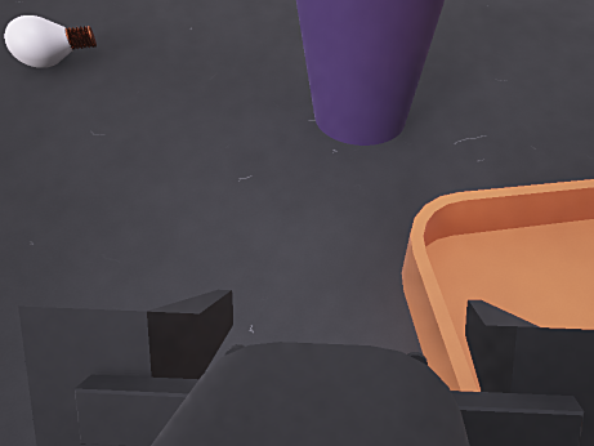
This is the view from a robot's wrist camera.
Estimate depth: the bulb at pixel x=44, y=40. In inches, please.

around 12 in

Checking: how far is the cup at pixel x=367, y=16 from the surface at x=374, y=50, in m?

around 0.02 m

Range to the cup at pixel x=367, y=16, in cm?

around 19 cm

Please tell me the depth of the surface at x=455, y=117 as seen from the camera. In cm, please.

around 27 cm

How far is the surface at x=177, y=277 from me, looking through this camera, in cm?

around 20 cm

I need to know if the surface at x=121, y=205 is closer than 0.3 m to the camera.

yes

